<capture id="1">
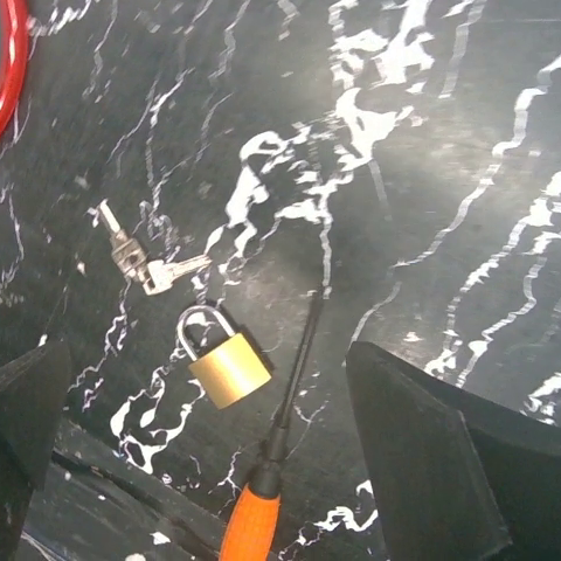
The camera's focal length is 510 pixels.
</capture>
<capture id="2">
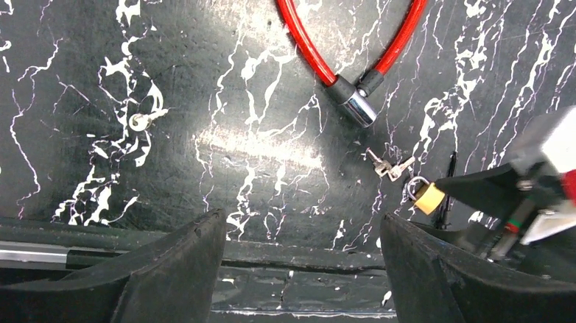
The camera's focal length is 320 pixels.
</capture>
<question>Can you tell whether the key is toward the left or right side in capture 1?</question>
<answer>left</answer>
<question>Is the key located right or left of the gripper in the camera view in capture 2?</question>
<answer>right</answer>
